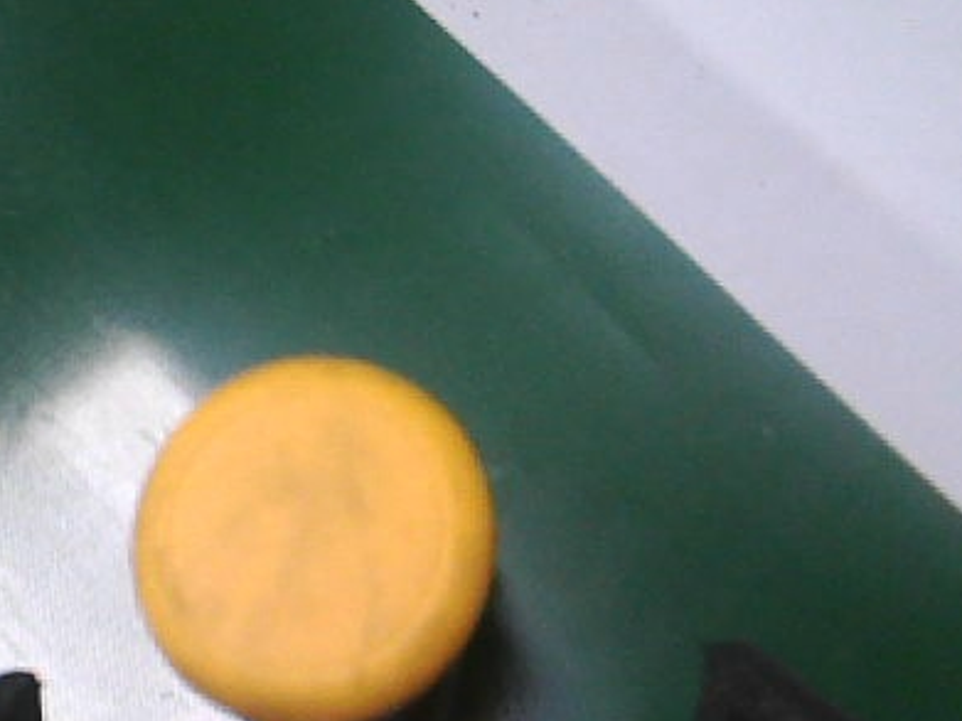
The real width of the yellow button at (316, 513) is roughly 36 millimetres.
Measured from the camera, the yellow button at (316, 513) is 119 millimetres away.
